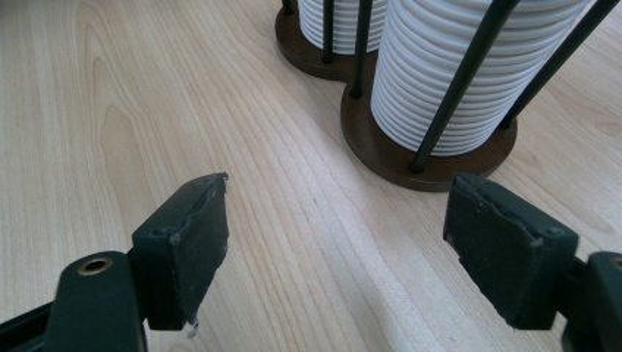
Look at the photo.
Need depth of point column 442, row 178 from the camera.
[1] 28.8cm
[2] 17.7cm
2
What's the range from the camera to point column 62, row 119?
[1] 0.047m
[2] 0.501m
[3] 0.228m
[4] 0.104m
3
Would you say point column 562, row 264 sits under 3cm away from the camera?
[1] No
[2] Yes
1
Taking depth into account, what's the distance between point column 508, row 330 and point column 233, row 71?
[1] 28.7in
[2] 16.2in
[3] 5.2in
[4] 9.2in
4
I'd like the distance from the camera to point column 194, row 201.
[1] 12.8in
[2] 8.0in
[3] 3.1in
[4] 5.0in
3
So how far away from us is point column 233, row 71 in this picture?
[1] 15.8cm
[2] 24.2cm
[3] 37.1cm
2
